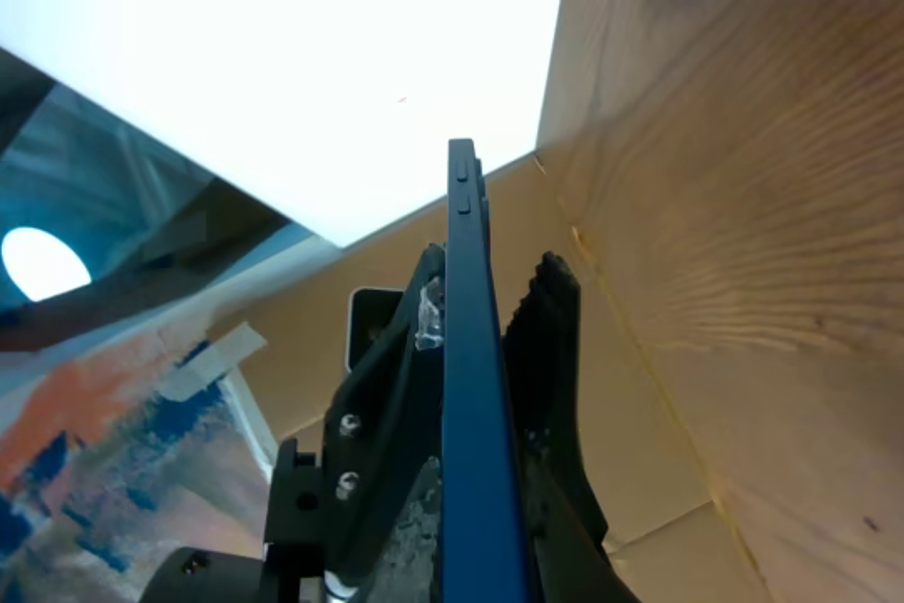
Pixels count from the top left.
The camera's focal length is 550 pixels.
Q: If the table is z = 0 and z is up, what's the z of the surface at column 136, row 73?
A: 323 millimeters
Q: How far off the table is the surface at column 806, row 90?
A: 0 millimeters
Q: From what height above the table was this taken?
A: 188 millimeters
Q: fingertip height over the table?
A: 205 millimeters
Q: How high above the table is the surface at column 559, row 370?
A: 179 millimeters
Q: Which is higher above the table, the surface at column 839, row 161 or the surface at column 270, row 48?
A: the surface at column 270, row 48
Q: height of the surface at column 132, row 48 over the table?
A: 311 millimeters
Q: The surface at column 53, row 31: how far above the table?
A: 335 millimeters
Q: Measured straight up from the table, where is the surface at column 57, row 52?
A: 344 millimeters
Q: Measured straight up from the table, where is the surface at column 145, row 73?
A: 319 millimeters
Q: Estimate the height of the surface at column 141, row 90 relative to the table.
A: 332 millimeters
